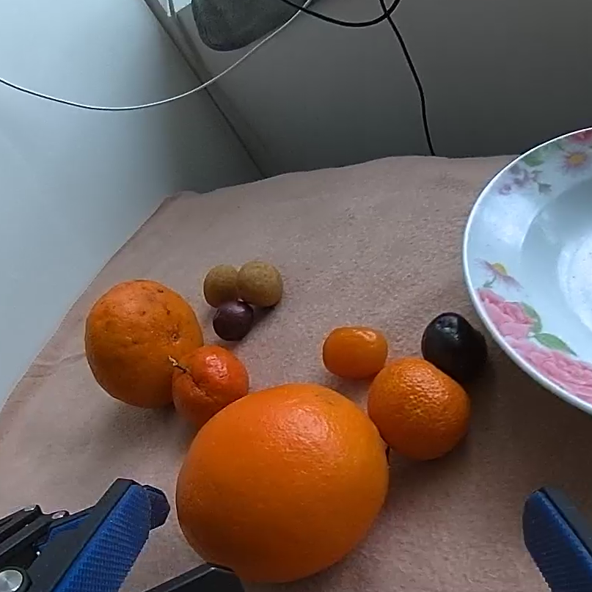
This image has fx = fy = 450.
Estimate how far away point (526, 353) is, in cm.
13.6
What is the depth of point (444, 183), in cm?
26.1
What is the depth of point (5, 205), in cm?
31.6
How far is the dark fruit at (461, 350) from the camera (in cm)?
17.2
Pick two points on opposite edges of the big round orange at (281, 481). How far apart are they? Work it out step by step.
Actual size ≈ 6.3 cm
Endpoints: (194, 437), (369, 526)
Size in the image = sqrt((369 - 194)^2 + (526 - 437)^2) = 196 px
